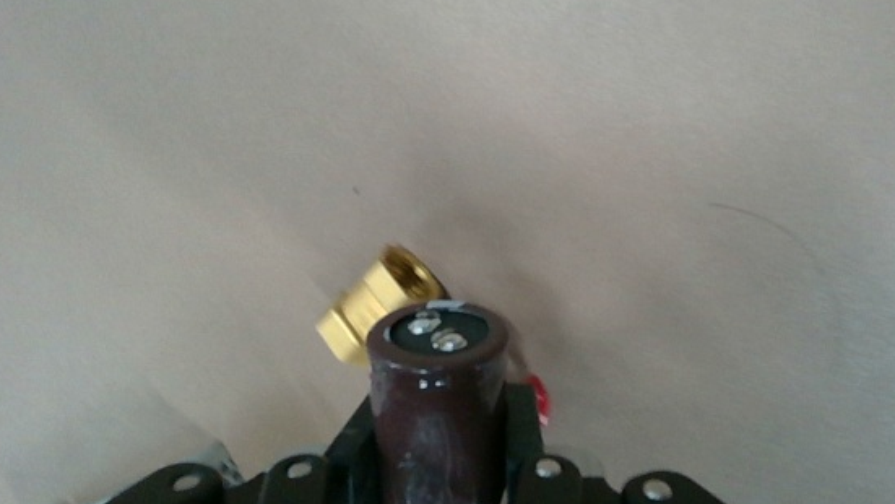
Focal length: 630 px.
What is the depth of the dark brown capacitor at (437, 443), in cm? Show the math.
Physical size ≈ 2.7 cm
Edges: (377, 443), (504, 443)
Apparent size = 504 - 377 = 127 px
Depth = focal length · physical size / apparent size = 630 · 2.7 / 127 = 13.4 cm
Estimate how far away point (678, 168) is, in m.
0.192
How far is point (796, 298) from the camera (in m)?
0.192
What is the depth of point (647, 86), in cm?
19.0
